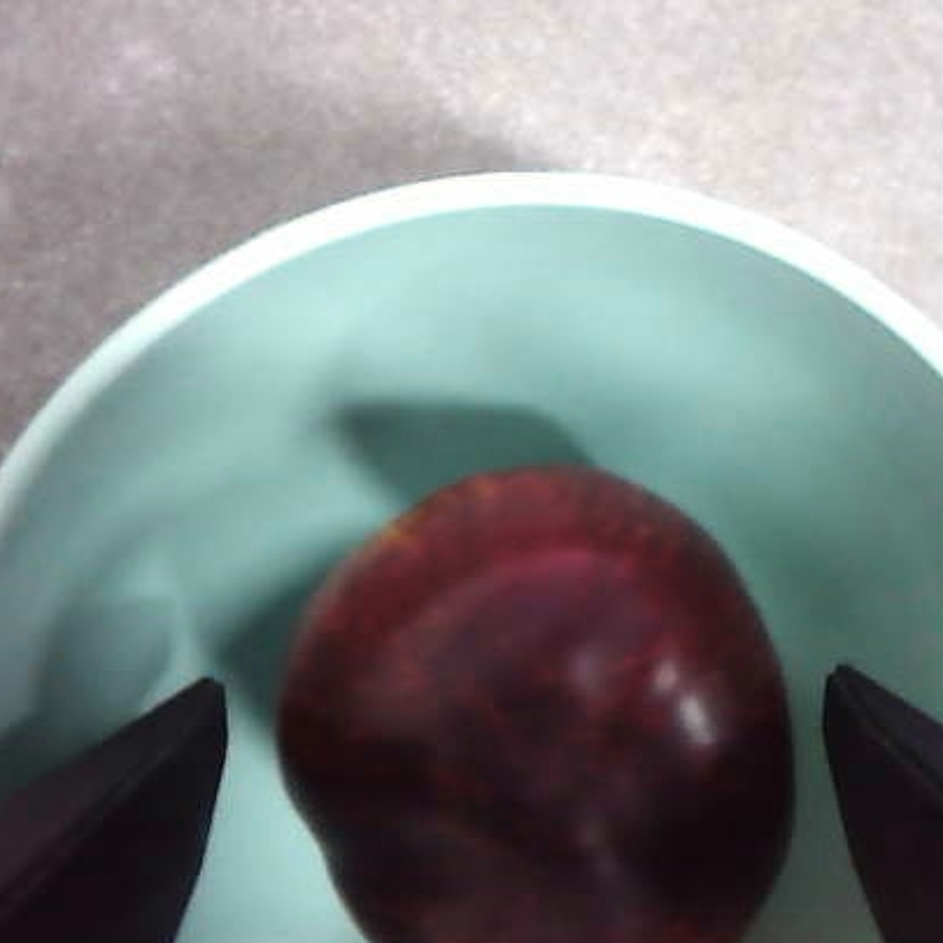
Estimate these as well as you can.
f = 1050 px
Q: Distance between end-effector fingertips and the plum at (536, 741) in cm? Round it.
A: approx. 2 centimetres
